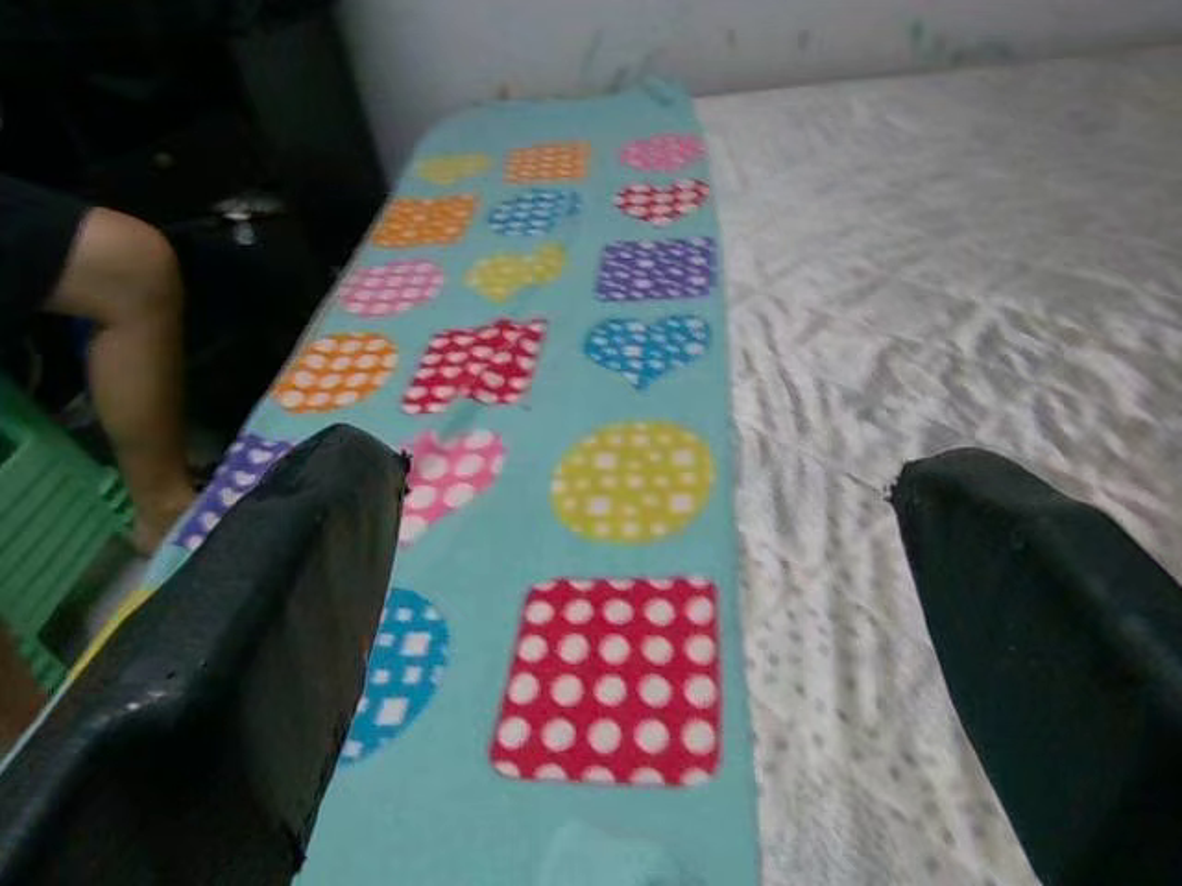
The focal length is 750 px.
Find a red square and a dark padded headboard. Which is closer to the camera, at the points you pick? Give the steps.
Red square: at (614, 691), depth ≈ 45.8 cm
Dark padded headboard: at (1053, 617), depth ≈ 6.9 cm
Depths: 6.9 < 45.8
Closer to the camera: dark padded headboard
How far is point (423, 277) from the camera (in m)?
0.896
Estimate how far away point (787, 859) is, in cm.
37.6
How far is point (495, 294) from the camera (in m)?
0.845
